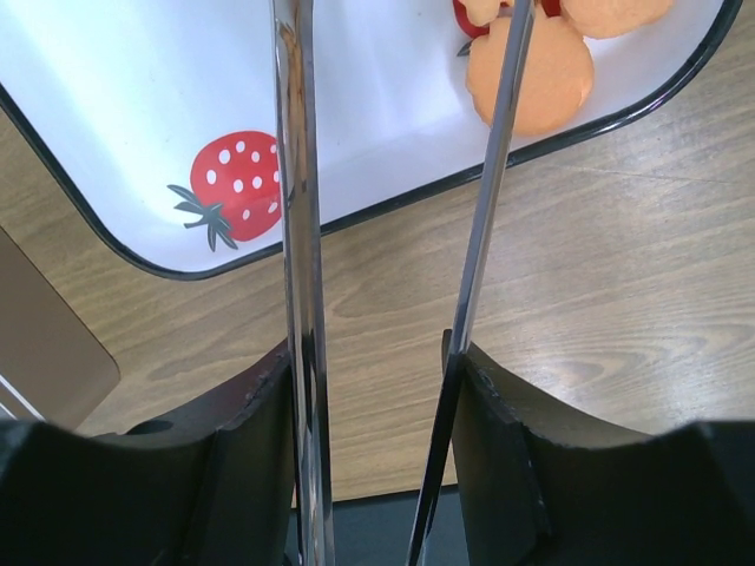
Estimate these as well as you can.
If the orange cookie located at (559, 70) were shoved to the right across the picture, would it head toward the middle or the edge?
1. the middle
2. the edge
2. the edge

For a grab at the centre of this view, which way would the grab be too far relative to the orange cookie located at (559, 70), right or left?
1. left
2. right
1. left

